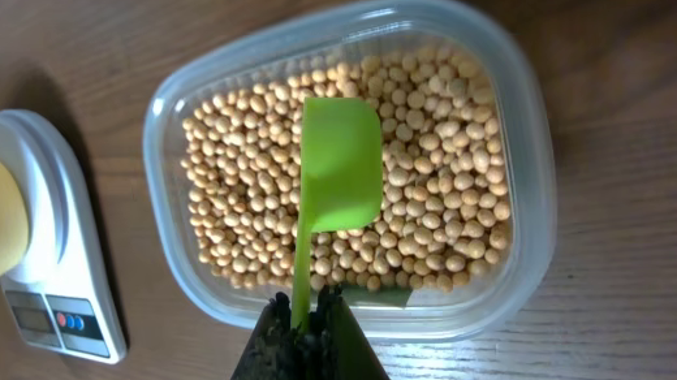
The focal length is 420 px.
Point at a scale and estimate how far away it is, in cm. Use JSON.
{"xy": [55, 285], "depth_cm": 35.7}
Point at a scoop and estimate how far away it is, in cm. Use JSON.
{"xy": [341, 177], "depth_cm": 11.5}
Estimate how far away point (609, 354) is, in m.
0.18
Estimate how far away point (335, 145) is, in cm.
11.7
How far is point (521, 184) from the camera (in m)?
0.12
